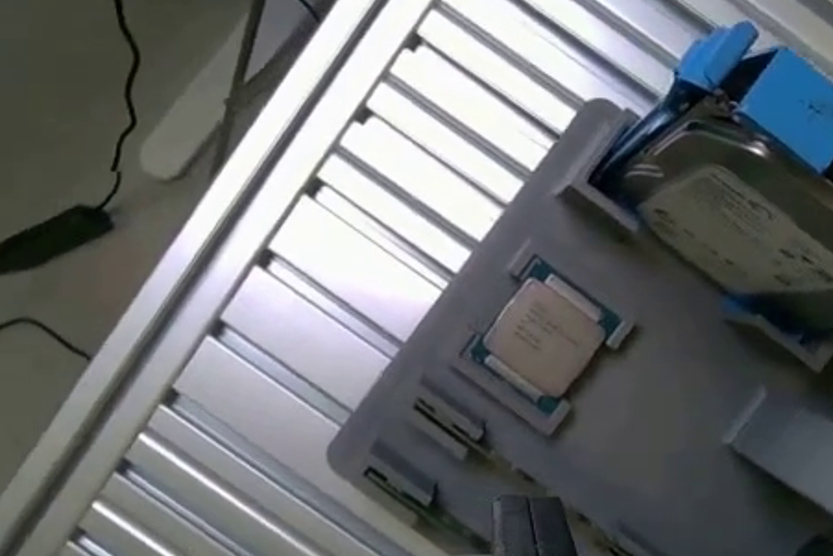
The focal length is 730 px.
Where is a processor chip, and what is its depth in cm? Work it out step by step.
Location: (542, 337)
Edges: (518, 377), (574, 295)
Apparent span = √((574 − 518)² + (377 − 295)²) = 99 px
True span ≈ 4.3 cm
Depth = focal length × true span ÷ apparent span = 730 × 4.3 ÷ 99 = 31.7 cm
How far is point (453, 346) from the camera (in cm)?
32.0
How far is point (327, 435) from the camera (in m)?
0.34
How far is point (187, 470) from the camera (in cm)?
34.3
